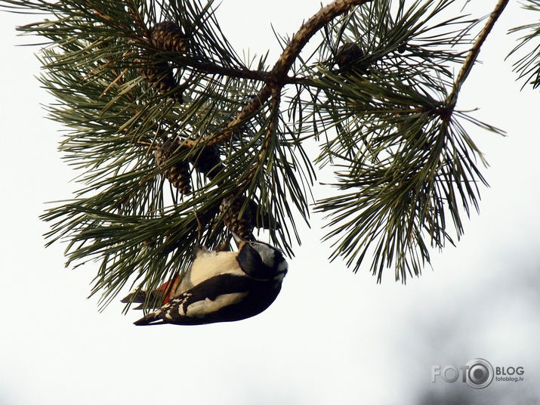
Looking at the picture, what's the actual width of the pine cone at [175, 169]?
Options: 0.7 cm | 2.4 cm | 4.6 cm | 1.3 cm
2.4 cm
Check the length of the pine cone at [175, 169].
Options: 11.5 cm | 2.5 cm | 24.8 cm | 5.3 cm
5.3 cm
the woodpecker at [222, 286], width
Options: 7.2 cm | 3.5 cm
7.2 cm
